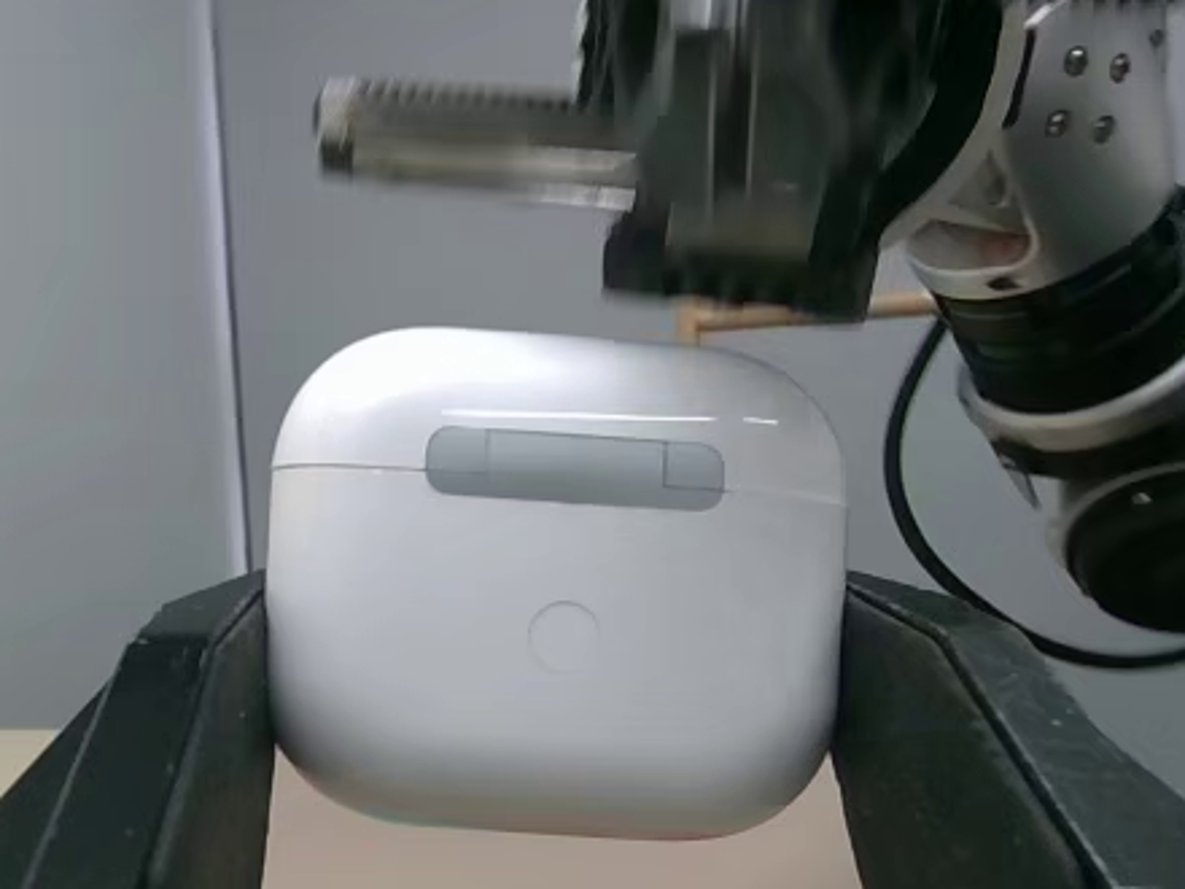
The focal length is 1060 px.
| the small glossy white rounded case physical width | 5.0 cm |
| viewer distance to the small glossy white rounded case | 9.0 cm |
